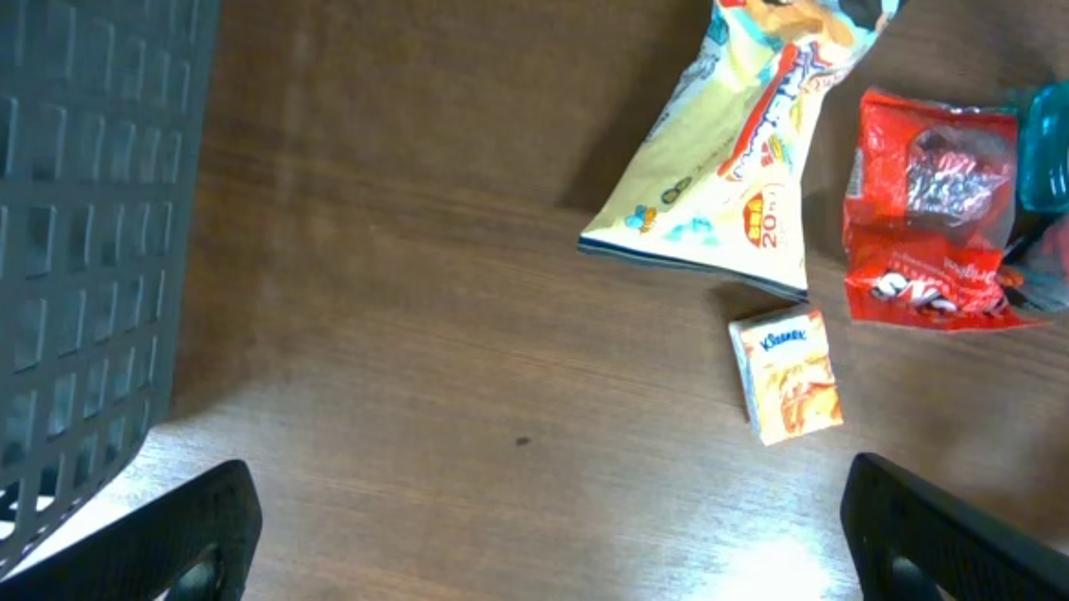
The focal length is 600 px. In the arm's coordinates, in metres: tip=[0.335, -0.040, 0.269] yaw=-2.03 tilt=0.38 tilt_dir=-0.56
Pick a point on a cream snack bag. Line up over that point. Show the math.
Cream snack bag: pixel (703, 213)
Where the gripper would land: (535, 297)
Error right in the picture ≈ 0.087 m
Error up in the picture ≈ 0.051 m
Picture right, in the arm's axes = (cos(yaw), sin(yaw)) = (cos(-2.03), sin(-2.03)) = (-0.443, -0.896)
Picture up, in the arm's axes = (-sin(yaw), cos(yaw)) = (0.896, -0.443)
Move = error right × picture right + error up × picture up = 0.087 × (-0.443, -0.896) + 0.051 × (0.896, -0.443) = (0.007, -0.101) m
Target = tip + move = (0.335, -0.040) + (0.007, -0.101) = (0.342, -0.141) m
Length of the move = √(0.007² + (-0.101)²) = 0.101 m
Lined up already (within 0.02 m)? 0.101 ≥ 0.02, so no
